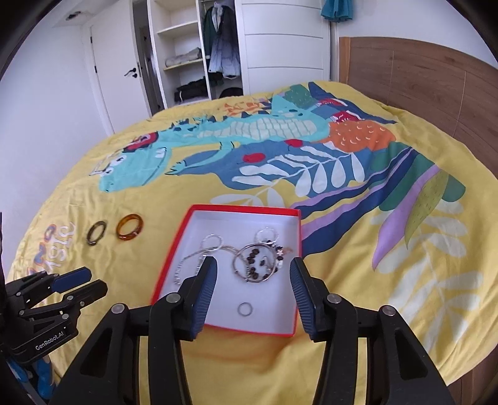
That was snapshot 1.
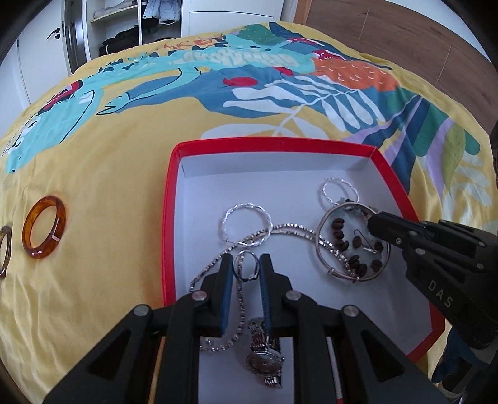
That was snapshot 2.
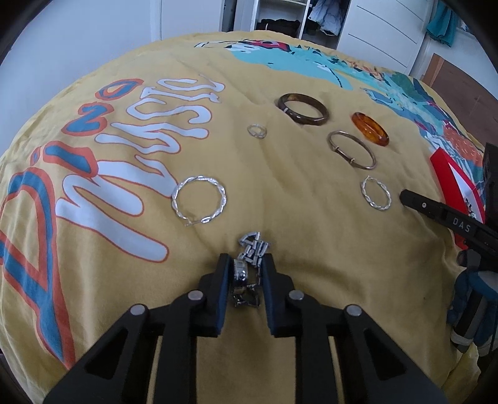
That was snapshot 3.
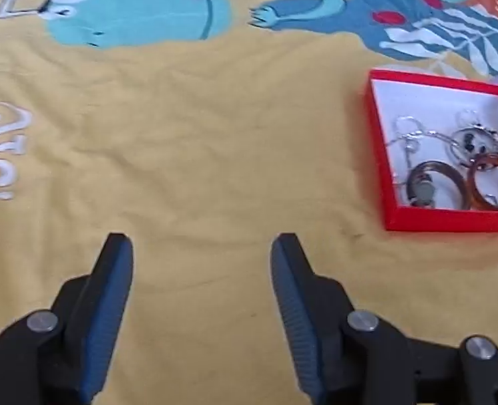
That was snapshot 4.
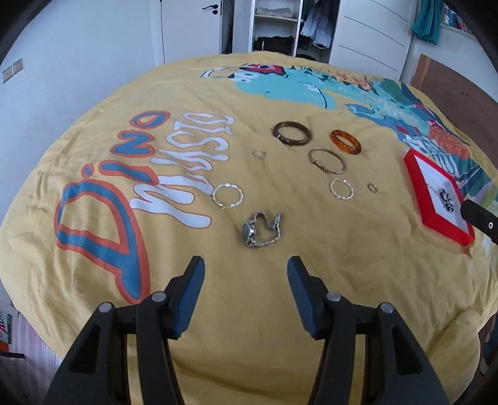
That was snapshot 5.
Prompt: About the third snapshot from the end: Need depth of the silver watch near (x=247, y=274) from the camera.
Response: approximately 0.108 meters

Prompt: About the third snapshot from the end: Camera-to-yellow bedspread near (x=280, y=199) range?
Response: approximately 0.138 meters

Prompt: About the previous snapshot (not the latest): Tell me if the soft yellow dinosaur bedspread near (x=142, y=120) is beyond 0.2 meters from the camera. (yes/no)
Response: yes

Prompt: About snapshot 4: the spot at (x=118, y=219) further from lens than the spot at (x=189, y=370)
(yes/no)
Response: yes

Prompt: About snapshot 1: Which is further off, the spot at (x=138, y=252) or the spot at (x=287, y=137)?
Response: the spot at (x=287, y=137)

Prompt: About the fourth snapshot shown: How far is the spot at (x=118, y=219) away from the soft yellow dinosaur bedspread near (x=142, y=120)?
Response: approximately 0.142 meters

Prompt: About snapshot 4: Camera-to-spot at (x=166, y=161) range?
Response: approximately 0.416 meters

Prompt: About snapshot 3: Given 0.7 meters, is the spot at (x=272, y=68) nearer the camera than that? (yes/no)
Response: yes

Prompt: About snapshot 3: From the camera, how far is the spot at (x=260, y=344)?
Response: approximately 0.087 meters

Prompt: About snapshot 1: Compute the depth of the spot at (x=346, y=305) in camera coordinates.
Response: approximately 0.070 meters

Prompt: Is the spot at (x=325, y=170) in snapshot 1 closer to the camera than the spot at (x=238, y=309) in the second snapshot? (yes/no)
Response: no

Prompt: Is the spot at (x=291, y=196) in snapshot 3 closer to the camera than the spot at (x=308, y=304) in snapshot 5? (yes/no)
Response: no

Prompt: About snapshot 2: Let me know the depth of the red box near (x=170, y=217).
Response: approximately 0.109 meters

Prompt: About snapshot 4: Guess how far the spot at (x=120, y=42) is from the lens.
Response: approximately 0.554 meters

